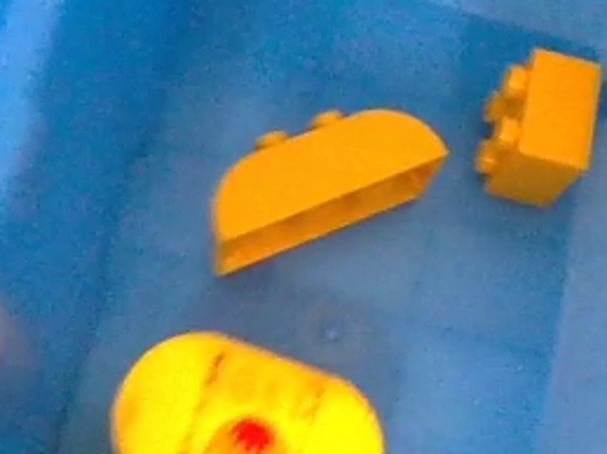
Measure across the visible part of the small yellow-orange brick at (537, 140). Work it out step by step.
Real size ≈ 4.3 cm
Endpoints: (525, 202), (555, 53)
Size in pixels = √((555 - 525)² + (202 - 53)²) = 152 px
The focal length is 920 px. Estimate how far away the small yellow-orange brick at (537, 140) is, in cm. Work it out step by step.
Depth = focal length · real size / size in pixels = 920 · 4.3 / 152 = 26.0 cm
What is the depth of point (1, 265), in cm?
15.0
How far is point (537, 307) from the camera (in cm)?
26.4
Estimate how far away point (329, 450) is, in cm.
21.6
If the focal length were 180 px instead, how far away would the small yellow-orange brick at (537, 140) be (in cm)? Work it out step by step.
Depth = focal length · real size / size in pixels = 180 · 4.3 / 152 = 5.1 cm
